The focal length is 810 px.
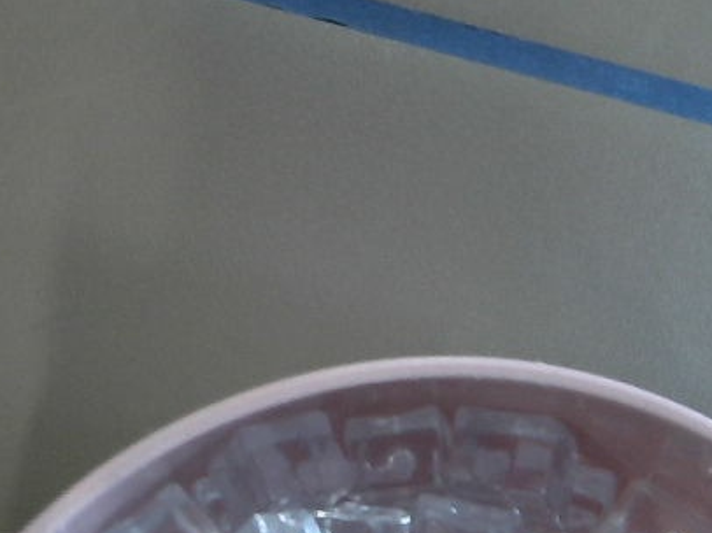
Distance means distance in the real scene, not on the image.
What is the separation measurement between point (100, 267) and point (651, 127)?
167 millimetres

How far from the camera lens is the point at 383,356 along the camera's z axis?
0.778 ft

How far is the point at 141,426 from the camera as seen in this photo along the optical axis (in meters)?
0.23

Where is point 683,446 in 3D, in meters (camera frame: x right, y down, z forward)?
(0.062, 0.034, 0.157)

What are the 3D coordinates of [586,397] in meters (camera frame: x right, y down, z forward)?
(0.040, 0.023, 0.143)

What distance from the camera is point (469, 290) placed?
0.24 meters

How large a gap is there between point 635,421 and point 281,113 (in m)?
0.13

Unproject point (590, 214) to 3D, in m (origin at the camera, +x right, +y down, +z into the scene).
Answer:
(0.069, -0.015, 0.244)

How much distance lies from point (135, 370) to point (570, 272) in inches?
5.13

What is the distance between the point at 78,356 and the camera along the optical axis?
22.8 cm

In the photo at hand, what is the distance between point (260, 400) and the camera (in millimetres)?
135

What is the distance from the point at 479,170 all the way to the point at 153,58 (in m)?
0.10

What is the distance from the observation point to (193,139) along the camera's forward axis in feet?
0.76

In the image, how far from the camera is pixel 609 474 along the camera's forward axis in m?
0.18

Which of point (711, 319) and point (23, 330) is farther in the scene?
point (711, 319)

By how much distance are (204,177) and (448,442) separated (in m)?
0.10

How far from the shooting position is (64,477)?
0.745 feet

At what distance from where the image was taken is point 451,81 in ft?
0.79
